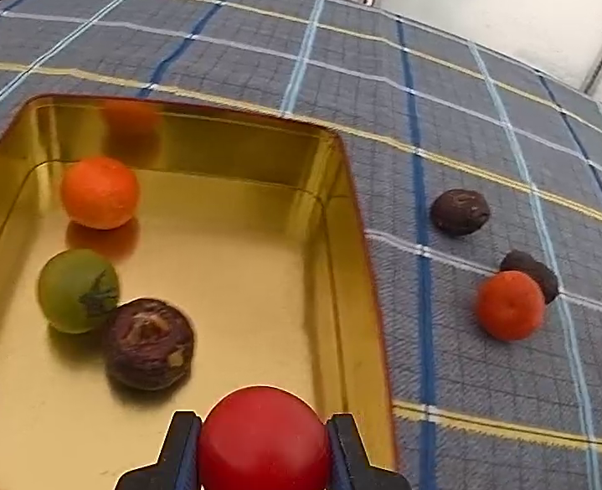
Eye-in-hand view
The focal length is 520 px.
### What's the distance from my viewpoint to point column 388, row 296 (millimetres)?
It's 272 mm away.

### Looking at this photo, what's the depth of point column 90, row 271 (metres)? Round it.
The depth is 0.20 m.

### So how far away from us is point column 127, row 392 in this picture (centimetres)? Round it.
Roughly 20 cm from the viewpoint.

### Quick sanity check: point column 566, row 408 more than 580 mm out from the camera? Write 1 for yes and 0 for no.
0

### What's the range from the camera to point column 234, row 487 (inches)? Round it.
About 4 in from the camera.

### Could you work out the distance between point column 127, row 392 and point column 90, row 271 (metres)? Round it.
About 0.05 m, straight-line.

